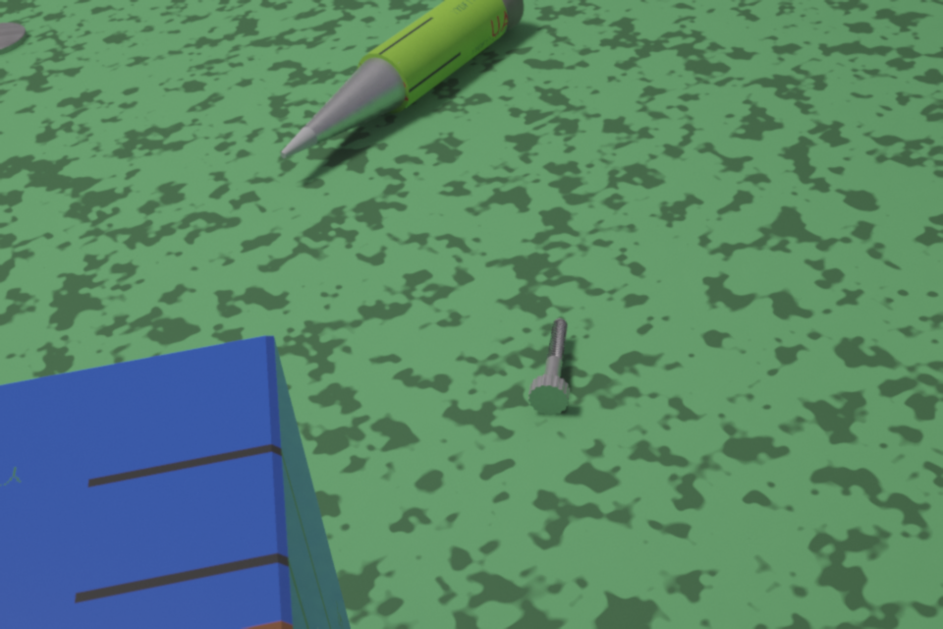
Could you figure out which of pixel (x=327, y=611) and the marker at (x=410, y=65) is farther away?
Answer:
The marker at (x=410, y=65).
Please verify whether the lens is less than 200 mm from pixel (x=104, y=604). Return a boolean.
Answer:
True
The marker at (x=410, y=65) to the bolt at (x=551, y=385), how far, in millimeters?
Answer:
122 mm.
Q: distance between pixel (x=451, y=213) and pixel (x=332, y=526), in millimeters?
Answer:
94 mm.
Need depth of pixel (x=145, y=304) from the camera. (Unit: millimeters)
Answer:
263 mm.
checking depth order, pixel (x=332, y=526) or pixel (x=499, y=154) nearer the camera?
Answer:
Pixel (x=332, y=526).
distance camera the bolt at (x=551, y=385)
(Unit: millimeters)
Answer:
218 mm.
How much more depth does pixel (x=451, y=213) have than pixel (x=465, y=341), in millimeters?
Answer:
36 mm.
